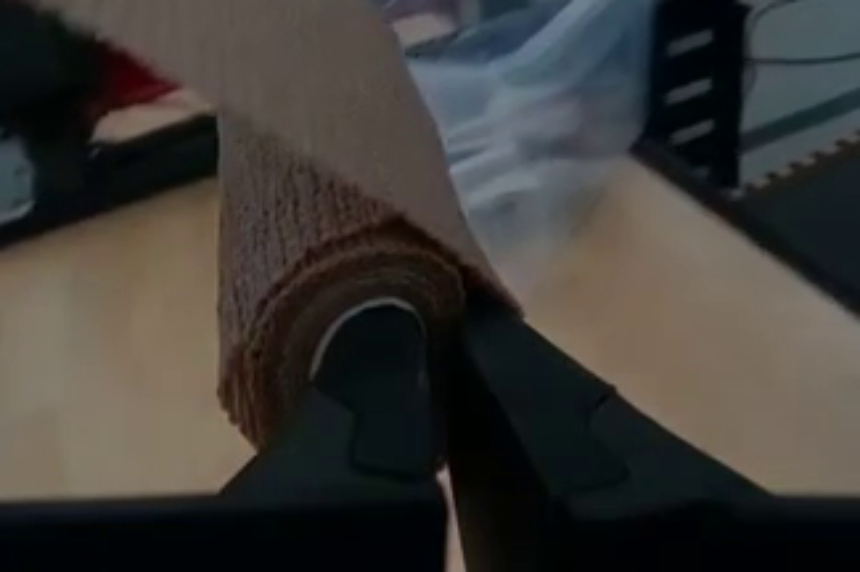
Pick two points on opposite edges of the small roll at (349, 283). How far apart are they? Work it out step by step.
Real size ≈ 2.8 cm
Edges: (223, 283), (461, 283)
Apparent size = 461 - 223 = 238 px
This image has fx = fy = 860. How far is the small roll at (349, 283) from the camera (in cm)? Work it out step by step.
Distance from the camera = focal length * real size / apparent size = 860 * 2.8 / 238 = 10.1 cm
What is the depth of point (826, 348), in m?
0.40
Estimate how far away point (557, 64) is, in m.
0.44
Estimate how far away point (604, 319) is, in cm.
44.2
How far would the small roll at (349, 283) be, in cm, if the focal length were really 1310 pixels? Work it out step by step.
Distance from the camera = focal length * real size / apparent size = 1310 * 2.8 / 238 = 15.4 cm
